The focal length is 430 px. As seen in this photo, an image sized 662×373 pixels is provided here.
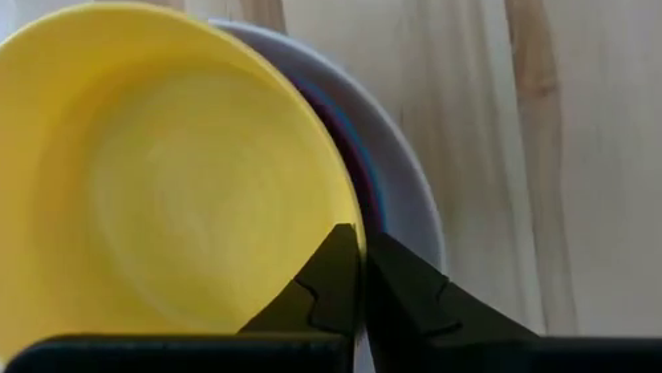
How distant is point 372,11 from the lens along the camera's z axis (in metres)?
0.178

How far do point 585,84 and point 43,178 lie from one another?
0.195 m

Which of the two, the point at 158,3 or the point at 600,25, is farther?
the point at 158,3

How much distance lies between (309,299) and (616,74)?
16.1 cm

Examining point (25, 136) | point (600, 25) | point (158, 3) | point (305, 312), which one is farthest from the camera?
point (158, 3)

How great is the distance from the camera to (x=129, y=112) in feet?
0.431

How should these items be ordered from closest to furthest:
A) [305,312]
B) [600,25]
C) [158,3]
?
[305,312], [600,25], [158,3]

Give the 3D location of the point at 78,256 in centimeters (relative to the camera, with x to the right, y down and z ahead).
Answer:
(-8.1, 2.3, 13.5)

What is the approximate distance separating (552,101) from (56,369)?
181 millimetres

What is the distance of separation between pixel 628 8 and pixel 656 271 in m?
0.102

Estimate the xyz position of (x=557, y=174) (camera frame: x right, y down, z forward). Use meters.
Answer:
(0.090, -0.005, 0.173)

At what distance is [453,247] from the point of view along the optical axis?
18.2 cm

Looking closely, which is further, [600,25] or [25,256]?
[600,25]

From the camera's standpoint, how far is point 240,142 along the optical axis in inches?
5.11

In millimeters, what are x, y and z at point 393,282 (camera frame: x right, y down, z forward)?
(11, 16, 75)

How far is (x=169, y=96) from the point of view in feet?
0.423

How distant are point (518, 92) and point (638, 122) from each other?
4.6 cm

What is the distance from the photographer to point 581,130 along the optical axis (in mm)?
170

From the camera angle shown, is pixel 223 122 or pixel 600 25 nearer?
pixel 223 122

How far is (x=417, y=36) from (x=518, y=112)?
5.1cm

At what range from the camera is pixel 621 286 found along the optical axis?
0.569 feet

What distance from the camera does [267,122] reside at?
125mm

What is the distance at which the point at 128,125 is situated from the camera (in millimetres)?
133
